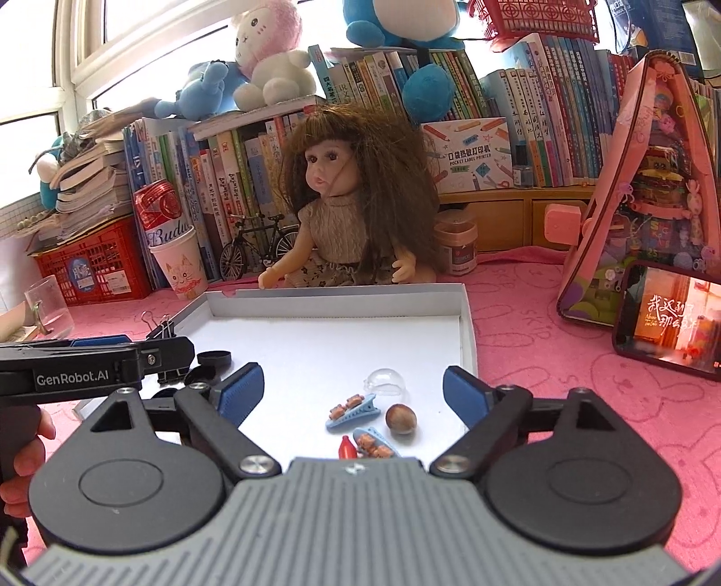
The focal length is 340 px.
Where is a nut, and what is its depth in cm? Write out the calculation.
Position in the image: (401, 418)
Opposite edges: (385, 420), (417, 420)
Size in the image = 417 - 385 = 32 px
True size ≈ 2.0 cm
Distance from the camera = focal length * true size / size in the image = 340 * 2.0 / 32 = 21.2 cm
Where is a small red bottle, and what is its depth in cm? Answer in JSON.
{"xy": [345, 447], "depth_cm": 19.0}
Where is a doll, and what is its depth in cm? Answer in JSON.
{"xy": [343, 202], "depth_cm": 36.7}
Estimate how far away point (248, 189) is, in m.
0.49
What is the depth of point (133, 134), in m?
0.41
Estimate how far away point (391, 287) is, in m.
0.33
